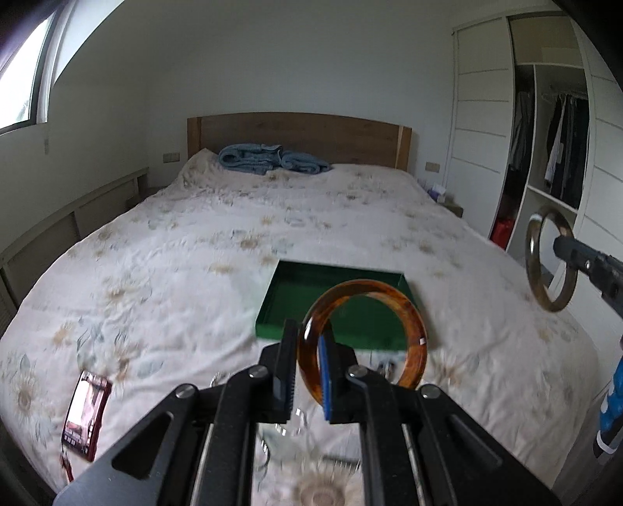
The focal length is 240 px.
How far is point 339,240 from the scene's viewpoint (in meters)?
0.75

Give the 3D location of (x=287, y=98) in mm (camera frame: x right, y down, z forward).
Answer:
(-165, -1292, 1562)

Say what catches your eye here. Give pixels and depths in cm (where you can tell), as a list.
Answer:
- open green tray [272,311]: 45.3 cm
- floral bedspread [194,249]: 63.9 cm
- amber bangle [412,334]

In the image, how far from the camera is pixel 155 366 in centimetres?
30.6

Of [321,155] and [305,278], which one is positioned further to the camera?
[321,155]

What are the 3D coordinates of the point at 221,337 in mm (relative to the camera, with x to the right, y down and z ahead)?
(-151, 131, 382)

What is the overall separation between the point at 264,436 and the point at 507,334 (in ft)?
1.78

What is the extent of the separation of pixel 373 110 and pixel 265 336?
6.459 ft

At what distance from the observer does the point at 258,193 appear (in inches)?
47.22

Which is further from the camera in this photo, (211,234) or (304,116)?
(304,116)

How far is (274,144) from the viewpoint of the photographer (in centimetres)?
169.2

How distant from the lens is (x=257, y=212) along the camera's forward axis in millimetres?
926

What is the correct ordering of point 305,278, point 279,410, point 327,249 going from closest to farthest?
point 279,410
point 305,278
point 327,249

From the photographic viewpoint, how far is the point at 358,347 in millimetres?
375

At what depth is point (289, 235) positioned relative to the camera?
29.61 inches

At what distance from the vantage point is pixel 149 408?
242mm

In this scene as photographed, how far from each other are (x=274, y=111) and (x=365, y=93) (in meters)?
0.76

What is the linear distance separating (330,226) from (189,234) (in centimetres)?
48.9
